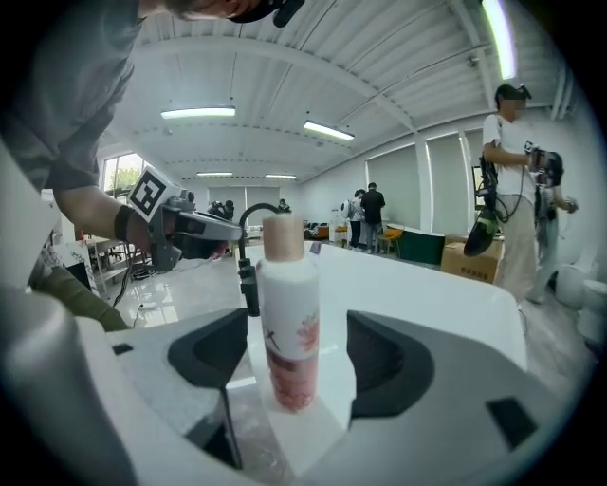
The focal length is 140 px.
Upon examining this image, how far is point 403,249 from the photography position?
7.692ft

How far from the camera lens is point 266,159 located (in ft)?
13.206

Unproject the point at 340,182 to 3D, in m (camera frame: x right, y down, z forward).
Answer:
(1.310, -1.932, 4.295)

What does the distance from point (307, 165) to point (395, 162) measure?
2871 mm

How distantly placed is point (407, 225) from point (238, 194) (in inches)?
224.99

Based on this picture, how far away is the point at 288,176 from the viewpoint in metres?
4.915

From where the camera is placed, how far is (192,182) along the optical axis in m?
4.590

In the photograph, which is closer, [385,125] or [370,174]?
[385,125]

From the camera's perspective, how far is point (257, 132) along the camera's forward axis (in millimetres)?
2520

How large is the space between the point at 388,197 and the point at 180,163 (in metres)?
5.913

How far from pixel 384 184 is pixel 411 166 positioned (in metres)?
0.789

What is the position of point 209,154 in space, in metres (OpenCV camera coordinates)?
(-2.476, -2.417, 3.141)

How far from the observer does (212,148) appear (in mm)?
2903

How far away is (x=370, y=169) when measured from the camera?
3378 millimetres

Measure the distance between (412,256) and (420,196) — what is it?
4.293 feet

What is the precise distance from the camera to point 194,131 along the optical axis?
2085mm

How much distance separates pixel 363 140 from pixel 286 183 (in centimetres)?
353.0

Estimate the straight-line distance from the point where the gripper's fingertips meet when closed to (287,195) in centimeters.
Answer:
601.7

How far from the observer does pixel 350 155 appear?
3.427 meters

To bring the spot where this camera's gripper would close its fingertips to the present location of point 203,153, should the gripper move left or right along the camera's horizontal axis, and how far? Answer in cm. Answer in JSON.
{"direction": "left", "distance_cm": 257.1}

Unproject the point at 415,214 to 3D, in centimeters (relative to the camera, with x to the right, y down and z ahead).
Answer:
(252.0, -60.8, 258.8)

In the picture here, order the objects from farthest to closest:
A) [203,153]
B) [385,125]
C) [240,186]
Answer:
[240,186], [203,153], [385,125]

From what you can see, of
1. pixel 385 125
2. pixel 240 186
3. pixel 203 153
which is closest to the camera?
pixel 385 125

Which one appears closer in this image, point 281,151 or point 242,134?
point 242,134

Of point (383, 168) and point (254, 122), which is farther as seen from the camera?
point (383, 168)

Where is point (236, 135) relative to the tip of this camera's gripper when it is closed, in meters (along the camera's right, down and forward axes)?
(-1.389, -2.424, 2.452)
